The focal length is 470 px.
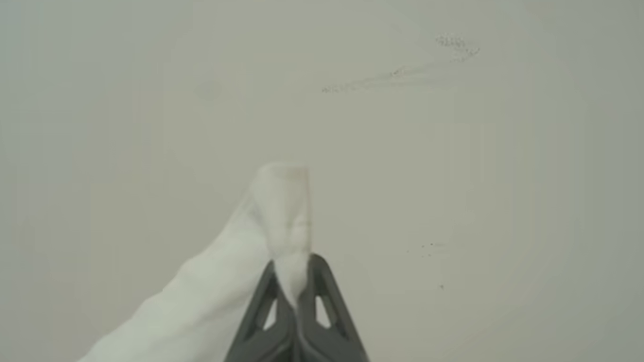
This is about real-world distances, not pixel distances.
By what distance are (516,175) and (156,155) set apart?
0.26 metres

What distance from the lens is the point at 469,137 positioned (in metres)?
0.32

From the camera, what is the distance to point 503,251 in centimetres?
31.8

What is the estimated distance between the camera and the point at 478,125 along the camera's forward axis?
324mm

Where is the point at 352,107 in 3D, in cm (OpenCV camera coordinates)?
(2.1, -5.0, 33.6)

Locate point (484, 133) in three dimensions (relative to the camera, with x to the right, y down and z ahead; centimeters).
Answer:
(11.0, -3.1, 32.3)

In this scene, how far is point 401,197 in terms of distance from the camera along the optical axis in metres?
0.33

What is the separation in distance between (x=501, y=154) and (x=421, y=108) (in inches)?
2.45

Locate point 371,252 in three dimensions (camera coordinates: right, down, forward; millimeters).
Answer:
(36, 51, 331)

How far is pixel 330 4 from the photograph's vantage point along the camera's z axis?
1.145ft

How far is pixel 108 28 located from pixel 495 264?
0.34 m

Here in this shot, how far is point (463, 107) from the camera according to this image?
1.072ft

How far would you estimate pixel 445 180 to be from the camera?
1.061ft

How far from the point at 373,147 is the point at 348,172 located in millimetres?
24

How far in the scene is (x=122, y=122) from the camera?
14.27 inches

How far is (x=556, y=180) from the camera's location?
0.32 metres

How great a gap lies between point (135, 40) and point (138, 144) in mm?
81
